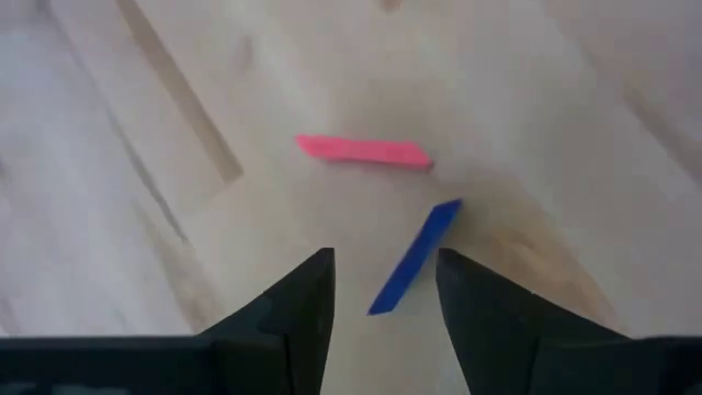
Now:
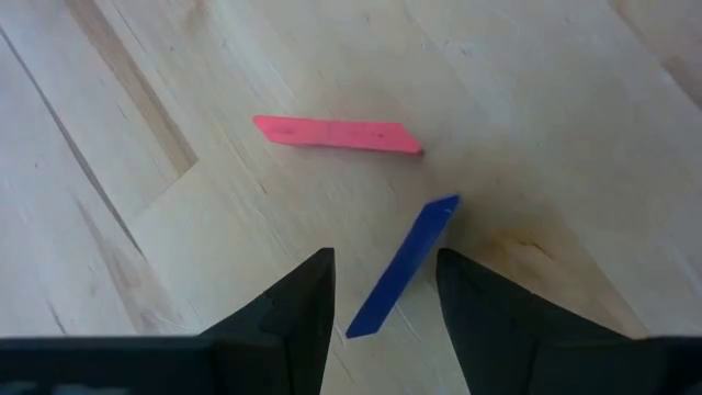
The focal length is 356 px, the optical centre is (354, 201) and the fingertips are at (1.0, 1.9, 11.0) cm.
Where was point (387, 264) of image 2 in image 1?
[402, 255]
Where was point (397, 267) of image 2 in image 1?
[410, 258]
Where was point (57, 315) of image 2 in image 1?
[115, 301]
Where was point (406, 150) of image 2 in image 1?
[419, 164]
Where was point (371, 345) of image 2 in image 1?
[389, 320]
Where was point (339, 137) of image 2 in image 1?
[365, 153]
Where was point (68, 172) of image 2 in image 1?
[131, 180]
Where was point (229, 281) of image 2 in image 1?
[267, 273]
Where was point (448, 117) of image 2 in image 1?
[452, 138]
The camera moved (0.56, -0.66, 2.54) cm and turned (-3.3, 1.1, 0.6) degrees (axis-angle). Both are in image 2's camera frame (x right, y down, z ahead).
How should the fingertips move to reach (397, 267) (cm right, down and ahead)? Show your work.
In image 1: (410, 258)
Lens distortion: small
Without the rotation = (410, 258) rotated by (3.3, -1.1, -0.6) degrees = (403, 236)
Disparity in y = 236 − 267 = -31 px
Pixels from centre = 236 − 201 = 35 px
Depth = (focal length × move down − pixels from centre × move ahead) ÷ disparity = (356 × (-0.66) − 35 × 2.54) ÷ (-31) = (-234.96 − 88.9) ÷ (-31) = -323.86 ÷ (-31) = 10.4 cm
Right of the camera = (x − centre x) × depth ÷ focal length = (397 − 354) × 10.4 ÷ 356 = 1.3 cm
Down from the camera = (y − centre y) × depth ÷ focal length = (267 − 201) × 10.4 ÷ 356 = 1.9 cm
From the fingertips = (right, down, depth) − fingertips = (1.3, 1.9, 10.4) − (1.0, 1.9, 11.0) = (0.3, 0.0, -0.6) cm
If I closed now, would that point be between the fingertips? yes
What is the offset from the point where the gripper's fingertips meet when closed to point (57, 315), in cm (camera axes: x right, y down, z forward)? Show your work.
In image 1: (115, 301)
Lens distortion: small
Without the rotation = (115, 301) rotated by (3.3, -1.1, -0.6) degrees = (110, 283)
Disparity in x = 110 − 57 = 53 px
Pixels from centre = 110 − 354 = -244 px
Depth = (focal length × move right − pixels from centre × move ahead) ÷ disparity = (356 × 0.56 − (-244) × 2.54) ÷ 53 = (199.36 − (-619.76)) ÷ 53 = 819.12 ÷ 53 = 15.5 cm
Right of the camera ≈ -13.1 cm
Down from the camera ≈ 5.0 cm
From the fingertips = (right, down, depth) − fingertips = (-13.1, 5.0, 15.5) − (1.0, 1.9, 11.0) = (-14.1, 3.1, 4.5) cm
If I closed now, would that point be between the fingertips? no
